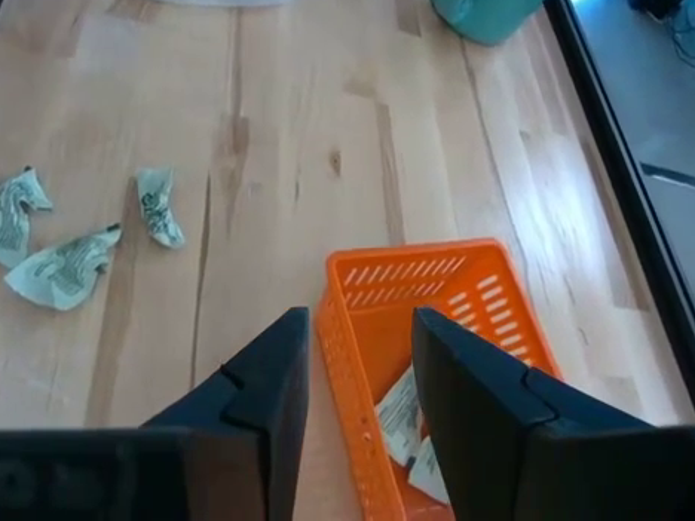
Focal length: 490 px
Input: Which side of the basket at pixel [452, 276] are the gripper jaws on in the image, right or left?
Output: left
Input: Which way across the photo must the packet at pixel [52, 278] be dragged so that it reaches the basket at pixel [452, 276]? Answer right or left.
Output: right
Input: Does forward motion of 82 millimeters put the gripper's fingertips on the near side of the point level with the packet at pixel [52, 278]?
Output: yep
